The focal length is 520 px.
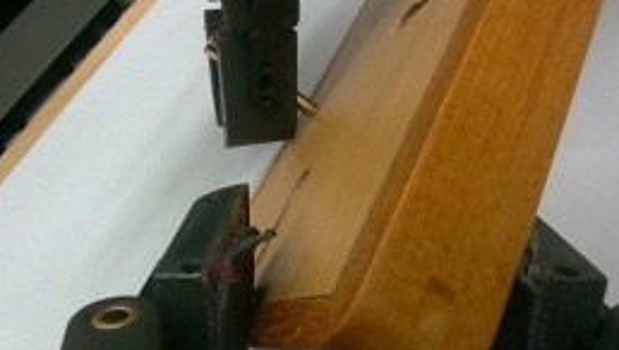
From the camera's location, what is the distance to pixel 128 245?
233 millimetres

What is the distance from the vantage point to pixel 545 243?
8.1cm

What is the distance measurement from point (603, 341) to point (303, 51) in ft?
0.712

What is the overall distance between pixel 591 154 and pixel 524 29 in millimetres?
93

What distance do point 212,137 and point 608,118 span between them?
0.167 meters

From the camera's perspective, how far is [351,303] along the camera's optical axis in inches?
2.42

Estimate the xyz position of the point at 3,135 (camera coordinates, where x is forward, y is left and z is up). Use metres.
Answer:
(1.772, 1.041, 0.133)

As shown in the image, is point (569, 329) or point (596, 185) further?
point (596, 185)

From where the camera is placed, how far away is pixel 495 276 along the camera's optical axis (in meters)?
0.067

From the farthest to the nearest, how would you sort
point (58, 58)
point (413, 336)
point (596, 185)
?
1. point (58, 58)
2. point (596, 185)
3. point (413, 336)

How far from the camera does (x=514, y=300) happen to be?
0.252 feet

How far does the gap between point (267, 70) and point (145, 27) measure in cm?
25.5

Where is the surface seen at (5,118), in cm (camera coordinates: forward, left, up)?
(164.8, 95.8, 17.7)

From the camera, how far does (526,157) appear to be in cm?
7.2

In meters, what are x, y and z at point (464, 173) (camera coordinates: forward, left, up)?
(0.069, -0.020, 0.000)

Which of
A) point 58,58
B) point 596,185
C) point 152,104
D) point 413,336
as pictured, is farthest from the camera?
point 58,58

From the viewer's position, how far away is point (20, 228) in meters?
0.289

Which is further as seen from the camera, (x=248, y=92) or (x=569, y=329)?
(x=248, y=92)

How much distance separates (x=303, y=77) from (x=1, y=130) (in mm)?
1805

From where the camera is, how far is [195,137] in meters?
0.260

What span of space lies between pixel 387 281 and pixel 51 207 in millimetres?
272

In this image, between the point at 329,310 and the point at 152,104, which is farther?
the point at 152,104

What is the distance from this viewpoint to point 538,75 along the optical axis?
0.075m
